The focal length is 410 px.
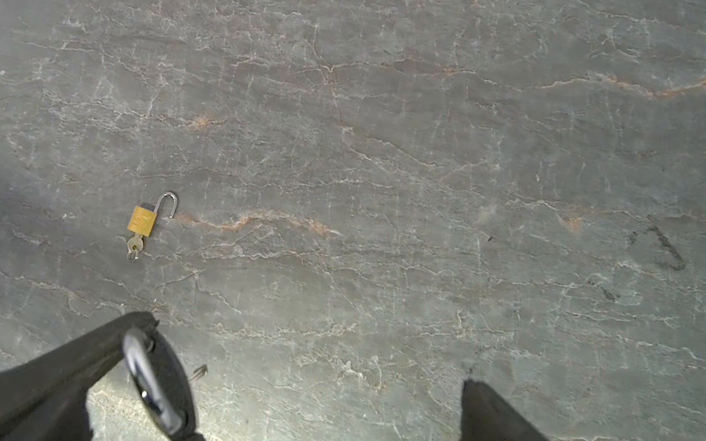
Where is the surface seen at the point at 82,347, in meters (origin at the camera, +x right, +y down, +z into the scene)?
(-0.078, 0.035, 0.111)

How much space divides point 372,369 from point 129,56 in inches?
16.06

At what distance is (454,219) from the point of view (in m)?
0.431

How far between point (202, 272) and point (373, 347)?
17.7cm

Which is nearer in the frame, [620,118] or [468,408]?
[468,408]

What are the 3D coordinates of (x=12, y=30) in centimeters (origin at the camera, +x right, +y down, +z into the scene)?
(-41.4, -21.6, 41.3)

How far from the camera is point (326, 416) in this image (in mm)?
396

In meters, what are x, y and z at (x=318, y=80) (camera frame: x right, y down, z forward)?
(-0.039, -0.145, 0.438)

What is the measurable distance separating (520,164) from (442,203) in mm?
85

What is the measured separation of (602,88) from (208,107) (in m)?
0.409

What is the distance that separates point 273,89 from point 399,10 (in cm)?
16.5

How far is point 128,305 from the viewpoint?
0.389 metres

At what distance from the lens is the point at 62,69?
41.2 cm

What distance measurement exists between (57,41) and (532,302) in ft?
1.890

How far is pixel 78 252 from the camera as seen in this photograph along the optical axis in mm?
390

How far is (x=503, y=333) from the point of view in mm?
421

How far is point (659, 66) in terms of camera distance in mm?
473

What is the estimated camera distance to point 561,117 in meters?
0.456

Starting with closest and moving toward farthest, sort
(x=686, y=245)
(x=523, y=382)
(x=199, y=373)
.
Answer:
(x=199, y=373) < (x=523, y=382) < (x=686, y=245)

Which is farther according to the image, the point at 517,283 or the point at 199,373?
the point at 517,283

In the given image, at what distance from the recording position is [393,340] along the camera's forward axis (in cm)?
41.0

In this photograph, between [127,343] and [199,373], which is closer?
[127,343]

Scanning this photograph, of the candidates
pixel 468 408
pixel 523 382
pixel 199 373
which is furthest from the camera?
pixel 523 382
